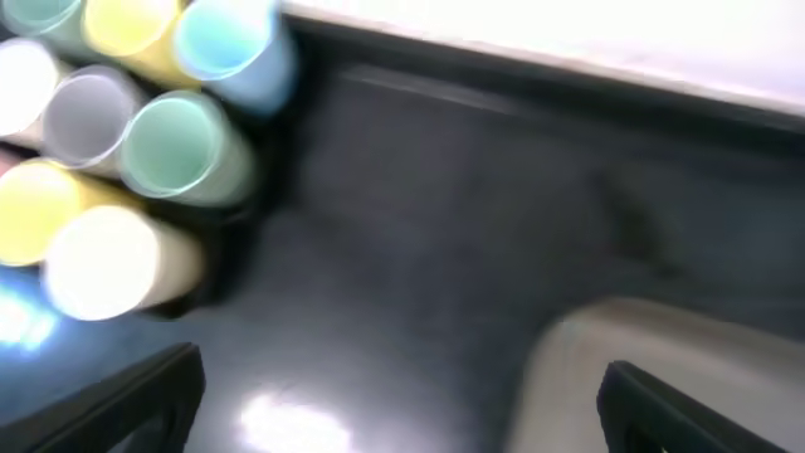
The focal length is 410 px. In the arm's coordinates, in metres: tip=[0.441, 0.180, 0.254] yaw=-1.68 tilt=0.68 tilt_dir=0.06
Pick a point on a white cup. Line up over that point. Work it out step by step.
White cup: at (123, 263)
Going straight down, the gripper lands at: (441, 325)
Error right in the picture ~ -0.212 m
Error up in the picture ~ 0.036 m
Picture right, in the arm's axes = (cos(yaw), sin(yaw)) = (cos(-1.68), sin(-1.68)) = (-0.109, -0.994)
Picture up, in the arm's axes = (-sin(yaw), cos(yaw)) = (0.994, -0.109)
Move = error right * picture right + error up * picture up = -0.212 * (-0.109, -0.994) + 0.036 * (0.994, -0.109) = (0.059, 0.207) m
Goal = tip + move = (0.441, 0.180) + (0.059, 0.207) = (0.500, 0.387) m
Distance to move = sqrt(0.059**2 + 0.207**2) = 0.215 m
Lined up already (within 0.02 m)? 0.215 >= 0.02, so no
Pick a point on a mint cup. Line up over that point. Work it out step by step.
Mint cup: at (189, 164)
Going straight down, the gripper lands at: (441, 325)
Error right in the picture ~ -0.195 m
Error up in the picture ~ 0.118 m
Picture right, in the arm's axes = (cos(yaw), sin(yaw)) = (cos(-1.68), sin(-1.68)) = (-0.109, -0.994)
Picture up, in the arm's axes = (-sin(yaw), cos(yaw)) = (0.994, -0.109)
Move = error right * picture right + error up * picture up = -0.195 * (-0.109, -0.994) + 0.118 * (0.994, -0.109) = (0.139, 0.181) m
Goal = tip + move = (0.441, 0.180) + (0.139, 0.181) = (0.580, 0.361) m
Distance to move = sqrt(0.139**2 + 0.181**2) = 0.228 m
Lined up already (within 0.02 m)? 0.228 >= 0.02, so no
